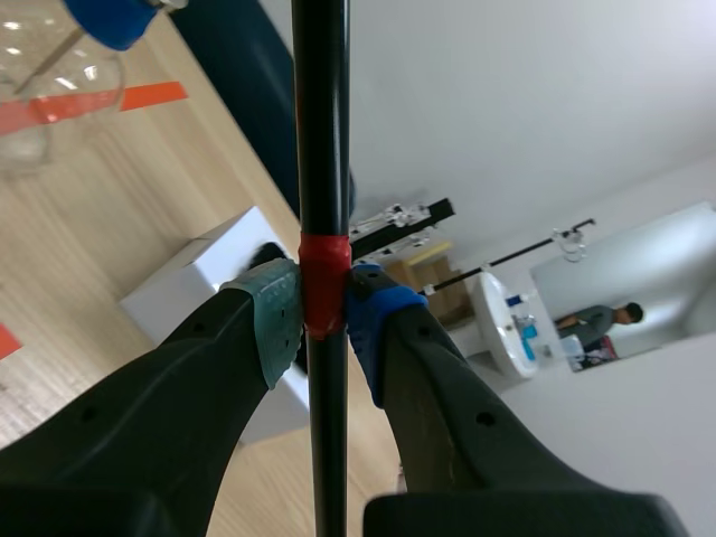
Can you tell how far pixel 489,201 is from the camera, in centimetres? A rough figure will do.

219 cm

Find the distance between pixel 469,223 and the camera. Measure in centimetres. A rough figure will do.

236 cm

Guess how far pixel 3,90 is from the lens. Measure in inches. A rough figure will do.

9 in

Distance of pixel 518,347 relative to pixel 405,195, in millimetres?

1071 mm

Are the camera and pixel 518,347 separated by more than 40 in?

yep

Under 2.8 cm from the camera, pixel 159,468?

nope

